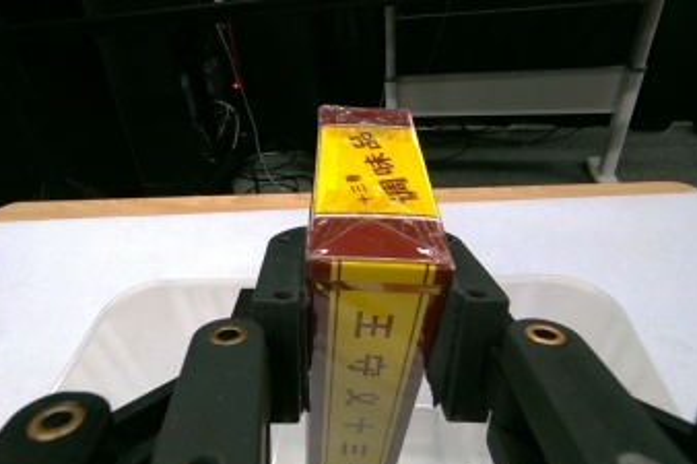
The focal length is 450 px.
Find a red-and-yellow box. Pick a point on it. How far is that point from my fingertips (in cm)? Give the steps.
Where the fingertips would meet: at (356, 273), depth ≈ 11.2 cm
Red-and-yellow box: at (378, 252), depth ≈ 7.9 cm
Forward = object depth − fingertip depth = 7.9 − 11.2 = -3.3 cm
Right of the fingertips ≈ 0.1 cm
Down from the fingertips ≈ -0.6 cm
Straight-line distance = √(forward² + right² + down²) = √((-3.3)² + 0.1² + (-0.6)²) = 3.4 cm
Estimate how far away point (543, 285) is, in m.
0.203
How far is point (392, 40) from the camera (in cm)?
149.1
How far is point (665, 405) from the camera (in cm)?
14.9
